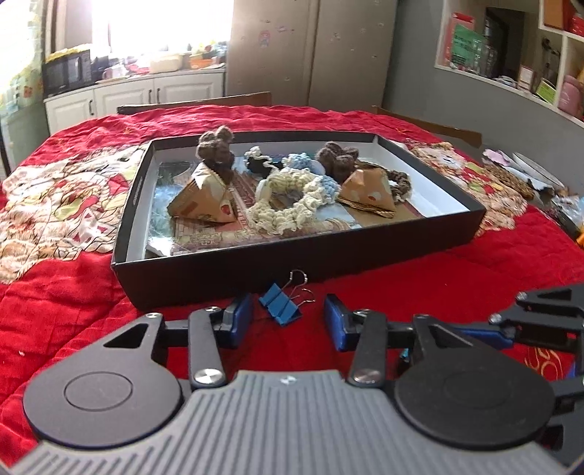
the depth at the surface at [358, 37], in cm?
117.3 centimeters

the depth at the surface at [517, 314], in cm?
11.2 centimeters

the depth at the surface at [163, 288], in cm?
14.5 centimeters

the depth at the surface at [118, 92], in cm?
133.2 centimeters

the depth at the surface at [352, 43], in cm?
119.1 centimeters

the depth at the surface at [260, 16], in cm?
102.5 centimeters

